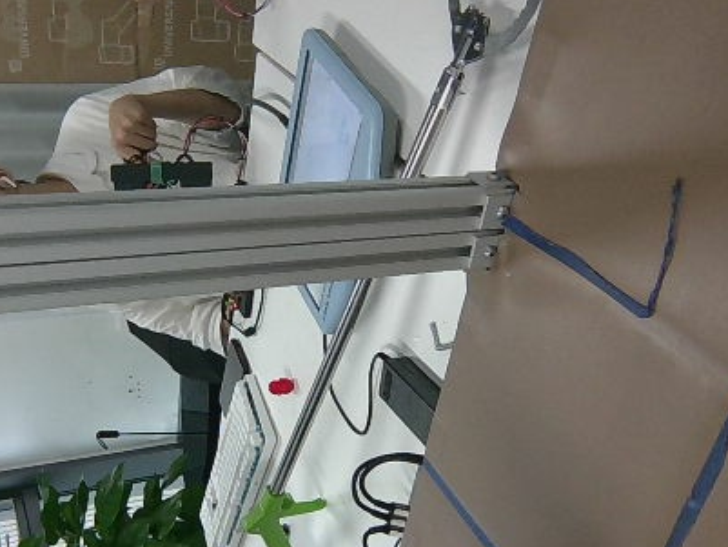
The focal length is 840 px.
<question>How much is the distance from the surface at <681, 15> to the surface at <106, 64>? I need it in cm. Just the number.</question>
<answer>264.3</answer>
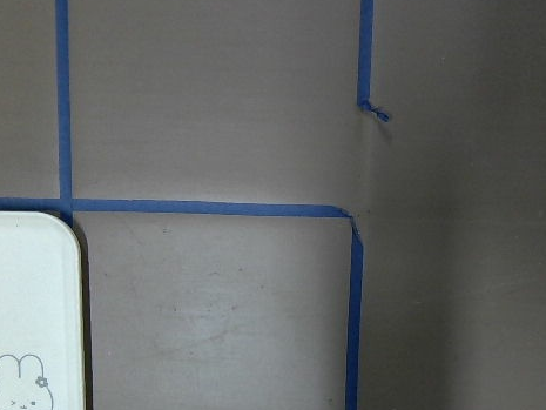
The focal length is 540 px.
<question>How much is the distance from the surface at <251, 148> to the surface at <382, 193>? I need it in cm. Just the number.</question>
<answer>11.2</answer>
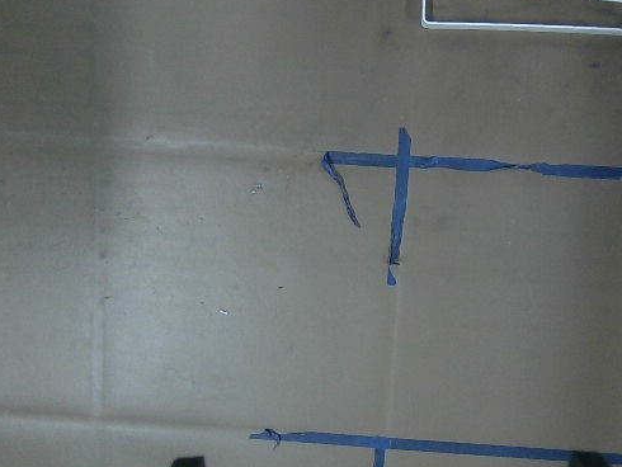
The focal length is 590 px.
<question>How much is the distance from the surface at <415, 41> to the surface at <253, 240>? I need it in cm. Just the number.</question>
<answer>20.6</answer>
